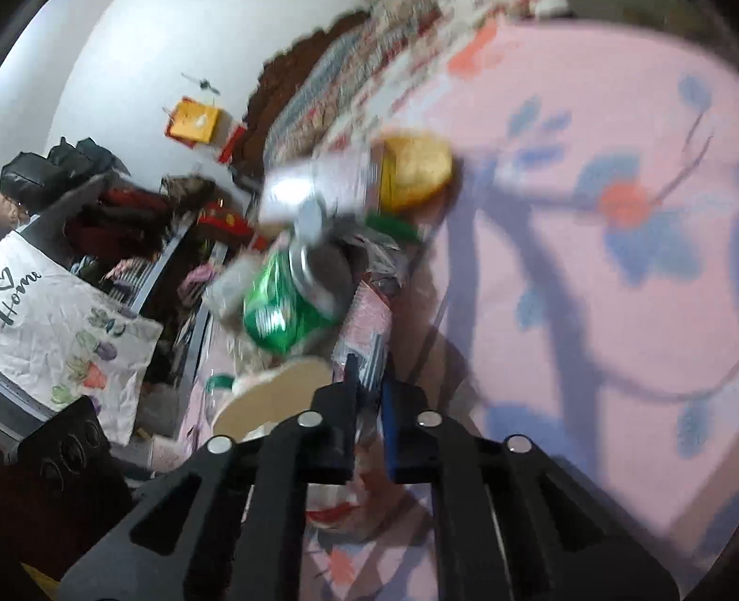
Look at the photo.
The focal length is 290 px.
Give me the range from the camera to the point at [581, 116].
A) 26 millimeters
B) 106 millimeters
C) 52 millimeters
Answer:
B) 106 millimeters
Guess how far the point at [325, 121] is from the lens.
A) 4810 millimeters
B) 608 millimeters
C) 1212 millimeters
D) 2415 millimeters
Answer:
C) 1212 millimeters
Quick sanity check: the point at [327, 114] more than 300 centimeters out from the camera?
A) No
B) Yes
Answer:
A) No
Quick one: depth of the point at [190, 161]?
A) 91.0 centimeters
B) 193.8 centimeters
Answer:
B) 193.8 centimeters
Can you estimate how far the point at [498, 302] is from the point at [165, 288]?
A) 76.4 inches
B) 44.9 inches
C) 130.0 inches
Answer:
A) 76.4 inches
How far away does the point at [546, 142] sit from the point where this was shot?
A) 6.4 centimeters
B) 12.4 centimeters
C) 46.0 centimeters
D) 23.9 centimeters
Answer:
B) 12.4 centimeters
